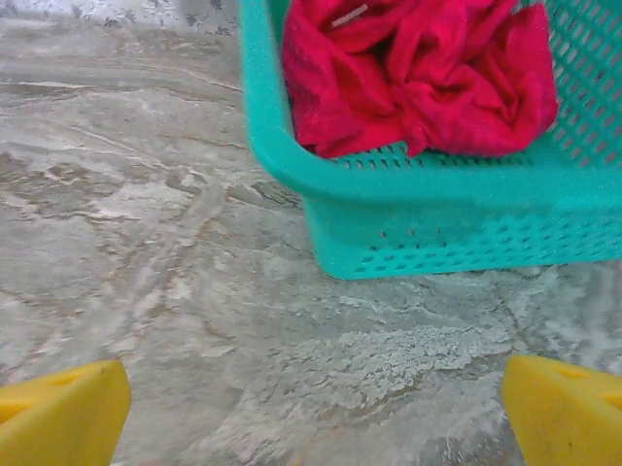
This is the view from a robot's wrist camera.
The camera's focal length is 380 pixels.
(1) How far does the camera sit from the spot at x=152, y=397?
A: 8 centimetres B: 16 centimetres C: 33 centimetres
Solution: B
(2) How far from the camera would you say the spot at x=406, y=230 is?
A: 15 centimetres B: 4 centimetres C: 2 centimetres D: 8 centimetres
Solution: A
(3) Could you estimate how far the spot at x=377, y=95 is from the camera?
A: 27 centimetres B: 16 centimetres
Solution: A
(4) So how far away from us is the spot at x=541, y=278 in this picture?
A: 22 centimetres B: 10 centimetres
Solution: A
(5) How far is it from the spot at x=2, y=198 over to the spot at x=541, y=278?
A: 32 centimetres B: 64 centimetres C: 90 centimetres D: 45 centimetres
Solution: A
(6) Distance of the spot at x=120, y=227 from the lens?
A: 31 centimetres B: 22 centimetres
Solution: B
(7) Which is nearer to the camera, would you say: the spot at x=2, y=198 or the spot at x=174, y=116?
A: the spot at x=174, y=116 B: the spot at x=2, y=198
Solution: B
